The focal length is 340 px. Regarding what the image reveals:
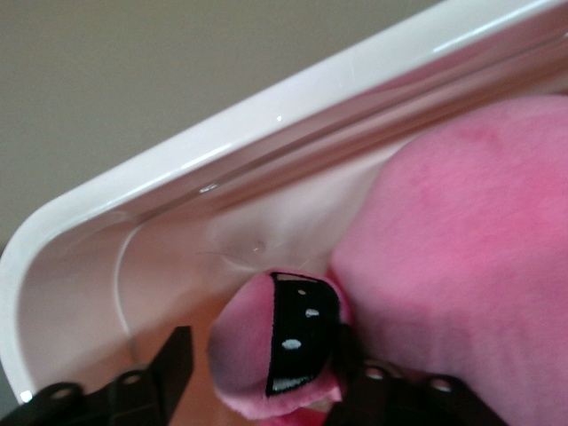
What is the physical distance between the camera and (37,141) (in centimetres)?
28.5

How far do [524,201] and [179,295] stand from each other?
0.634 ft

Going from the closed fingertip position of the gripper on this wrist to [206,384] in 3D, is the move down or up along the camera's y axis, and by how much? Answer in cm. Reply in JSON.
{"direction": "down", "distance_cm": 4.6}

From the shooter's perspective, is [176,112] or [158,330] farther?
[176,112]

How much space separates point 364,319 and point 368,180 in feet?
0.33

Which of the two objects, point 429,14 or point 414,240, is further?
point 414,240

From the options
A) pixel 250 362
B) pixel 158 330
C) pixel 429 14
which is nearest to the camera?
pixel 429 14

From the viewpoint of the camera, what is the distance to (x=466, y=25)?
0.07 metres

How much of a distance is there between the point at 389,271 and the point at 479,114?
8.1 cm

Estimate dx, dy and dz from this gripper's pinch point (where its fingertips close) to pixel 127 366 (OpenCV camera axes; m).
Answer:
(-0.068, 0.016, 0.006)

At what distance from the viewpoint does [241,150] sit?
0.09 m

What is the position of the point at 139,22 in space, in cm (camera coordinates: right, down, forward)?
(-10.6, -13.9, 24.6)

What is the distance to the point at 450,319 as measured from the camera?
138 millimetres

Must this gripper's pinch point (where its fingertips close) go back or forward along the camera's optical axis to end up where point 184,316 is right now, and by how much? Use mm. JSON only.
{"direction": "forward", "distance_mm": 54}

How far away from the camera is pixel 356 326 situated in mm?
159

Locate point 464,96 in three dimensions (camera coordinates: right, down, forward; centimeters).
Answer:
(9.5, -6.3, 18.0)

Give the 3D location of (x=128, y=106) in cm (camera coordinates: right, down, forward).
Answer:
(-12.0, -8.2, 26.0)

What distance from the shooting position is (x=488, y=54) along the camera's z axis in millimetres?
90

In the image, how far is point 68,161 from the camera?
281mm

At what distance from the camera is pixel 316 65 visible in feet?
0.27

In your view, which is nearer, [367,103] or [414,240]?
[367,103]

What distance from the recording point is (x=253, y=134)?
8.7 centimetres

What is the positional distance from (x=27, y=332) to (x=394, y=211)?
6.24 inches

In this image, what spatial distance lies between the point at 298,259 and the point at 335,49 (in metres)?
0.14

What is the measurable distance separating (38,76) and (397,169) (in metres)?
0.29

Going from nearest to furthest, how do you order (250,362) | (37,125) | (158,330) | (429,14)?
(429,14)
(250,362)
(158,330)
(37,125)

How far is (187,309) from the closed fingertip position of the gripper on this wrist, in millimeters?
80
